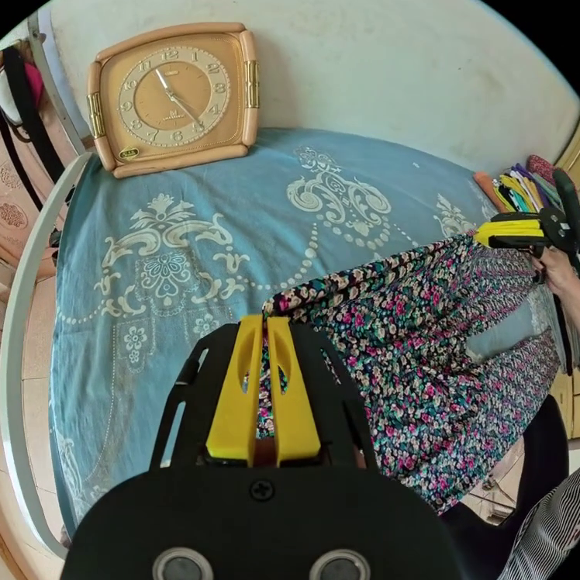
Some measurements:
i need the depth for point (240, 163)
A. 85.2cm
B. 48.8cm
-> B
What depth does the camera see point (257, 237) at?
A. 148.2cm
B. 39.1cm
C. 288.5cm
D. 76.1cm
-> B
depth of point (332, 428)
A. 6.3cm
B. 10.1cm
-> A
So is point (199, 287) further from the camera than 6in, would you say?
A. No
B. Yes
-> B
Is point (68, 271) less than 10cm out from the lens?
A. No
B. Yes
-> A
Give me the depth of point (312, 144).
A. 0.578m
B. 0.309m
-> A
